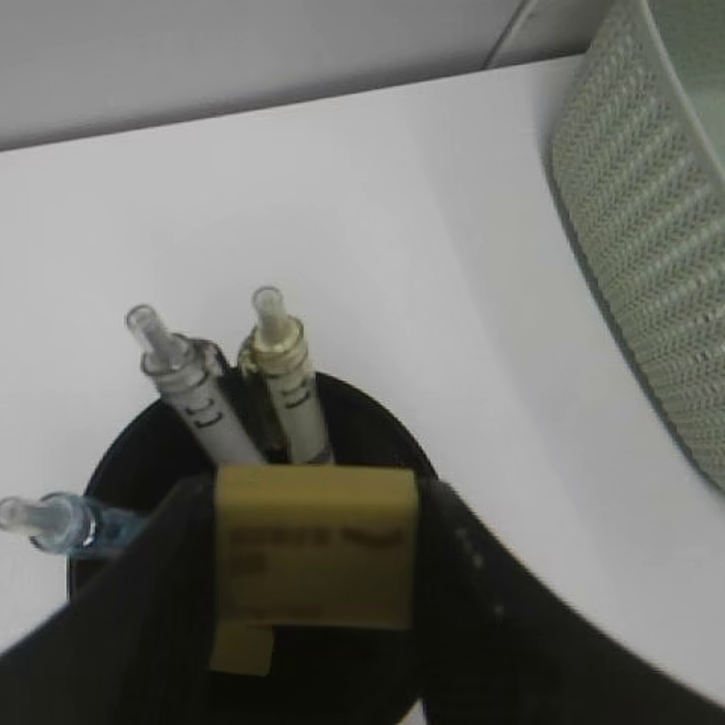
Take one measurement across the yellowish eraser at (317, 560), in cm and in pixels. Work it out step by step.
True span: about 2.3 cm
Opposite edges: (315, 467), (319, 626)
Apparent span = sqrt((319 - 315)^2 + (626 - 467)^2) = 159 px
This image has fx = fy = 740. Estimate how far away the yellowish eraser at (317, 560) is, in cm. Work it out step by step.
Depth = focal length * true span / apparent span = 740 * 2.3 / 159 = 10.7 cm
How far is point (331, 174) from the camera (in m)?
0.304
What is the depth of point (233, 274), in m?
0.285
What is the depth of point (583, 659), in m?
0.071
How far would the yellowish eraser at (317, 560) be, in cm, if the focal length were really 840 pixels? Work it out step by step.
Depth = focal length * true span / apparent span = 840 * 2.3 / 159 = 12.2 cm
